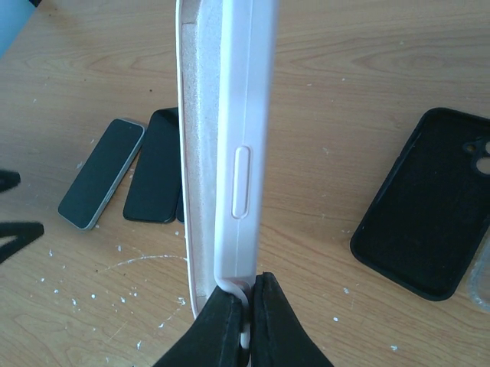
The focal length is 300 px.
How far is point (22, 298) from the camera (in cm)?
35.3
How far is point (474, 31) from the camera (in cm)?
28.4
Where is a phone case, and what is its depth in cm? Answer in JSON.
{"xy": [421, 231], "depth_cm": 23.1}
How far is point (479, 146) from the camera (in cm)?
24.0
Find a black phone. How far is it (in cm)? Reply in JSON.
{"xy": [151, 199], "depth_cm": 33.3}
